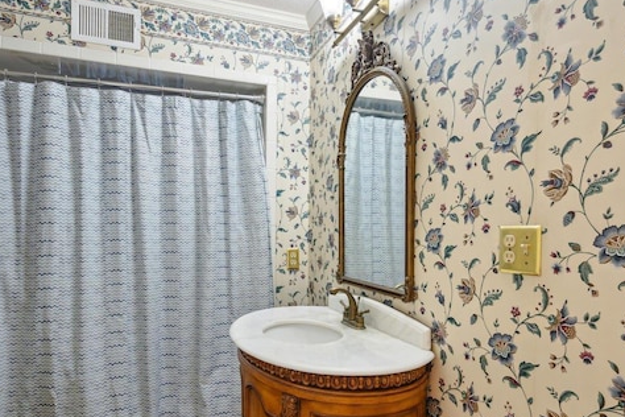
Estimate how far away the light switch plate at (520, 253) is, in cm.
88.1
